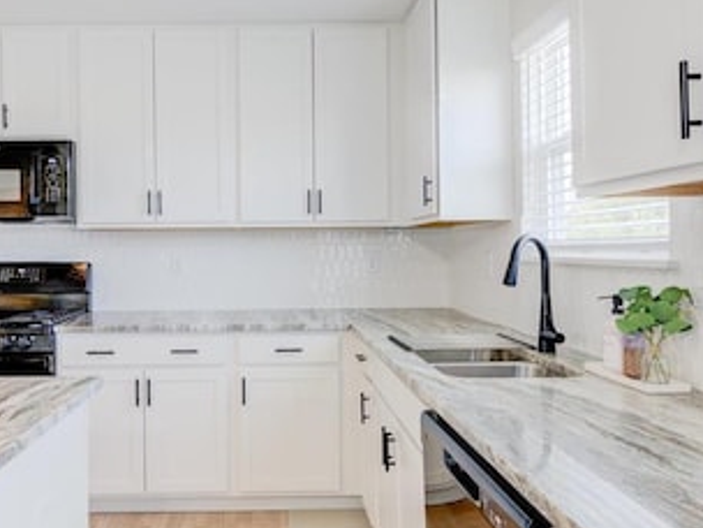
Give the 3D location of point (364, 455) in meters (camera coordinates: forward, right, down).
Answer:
(2.88, 0.04, 0.79)

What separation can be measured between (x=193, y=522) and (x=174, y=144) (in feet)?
5.93

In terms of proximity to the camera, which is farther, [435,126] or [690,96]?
[435,126]

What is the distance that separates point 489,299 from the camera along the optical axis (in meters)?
3.13

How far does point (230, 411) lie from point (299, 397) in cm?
33

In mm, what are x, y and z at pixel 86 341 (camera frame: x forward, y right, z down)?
(3009, -1235, 358)

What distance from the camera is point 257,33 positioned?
11.1ft

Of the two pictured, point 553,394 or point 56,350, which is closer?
point 553,394

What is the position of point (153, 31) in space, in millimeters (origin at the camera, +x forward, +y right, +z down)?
(3295, -1014, -1182)

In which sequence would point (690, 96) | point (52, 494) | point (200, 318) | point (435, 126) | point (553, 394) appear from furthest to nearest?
point (200, 318) > point (435, 126) > point (553, 394) > point (52, 494) > point (690, 96)

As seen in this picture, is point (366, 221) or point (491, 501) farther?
point (366, 221)

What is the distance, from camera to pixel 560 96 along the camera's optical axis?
2.46 meters

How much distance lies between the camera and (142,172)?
331 cm

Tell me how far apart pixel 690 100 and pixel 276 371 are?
229 cm

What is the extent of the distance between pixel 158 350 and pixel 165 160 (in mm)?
966

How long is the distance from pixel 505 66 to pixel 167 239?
193cm

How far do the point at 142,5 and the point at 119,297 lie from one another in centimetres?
152

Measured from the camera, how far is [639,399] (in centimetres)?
160

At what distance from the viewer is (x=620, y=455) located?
118cm

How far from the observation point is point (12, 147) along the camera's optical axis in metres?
3.10

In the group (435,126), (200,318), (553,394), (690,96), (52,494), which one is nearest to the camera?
(690,96)

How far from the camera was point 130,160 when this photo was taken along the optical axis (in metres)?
3.30

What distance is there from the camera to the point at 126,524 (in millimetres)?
2979
